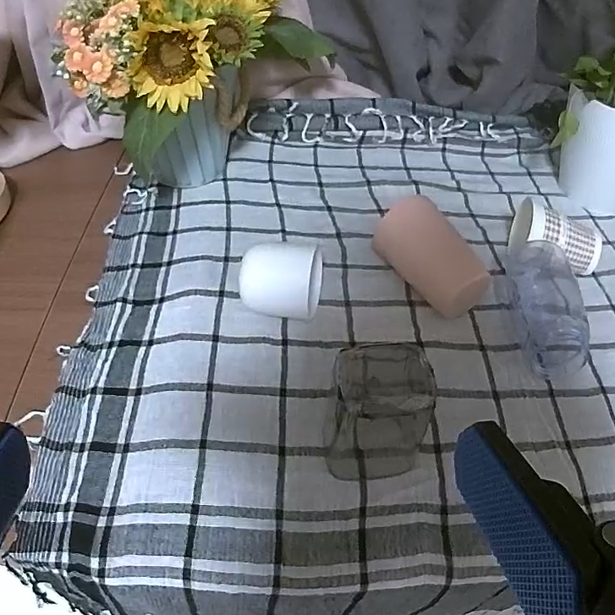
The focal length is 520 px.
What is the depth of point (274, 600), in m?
0.298
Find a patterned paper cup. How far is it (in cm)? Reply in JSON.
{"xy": [557, 233], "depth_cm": 46.9}
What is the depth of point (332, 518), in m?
0.330
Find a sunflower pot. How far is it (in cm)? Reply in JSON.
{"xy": [184, 76], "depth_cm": 48.3}
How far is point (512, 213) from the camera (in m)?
0.586
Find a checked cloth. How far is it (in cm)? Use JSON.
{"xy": [214, 465], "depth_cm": 36.9}
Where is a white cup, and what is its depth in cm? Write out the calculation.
Position in the image: (281, 279)
Edge pixels: (279, 317), (281, 242)
Size in the image = sqrt((281 - 279)**2 + (317 - 242)**2) = 75 px
Actual size ~ 6.5 cm
Distance = focal length * actual size / size in the image = 520 * 6.5 / 75 = 45.1 cm
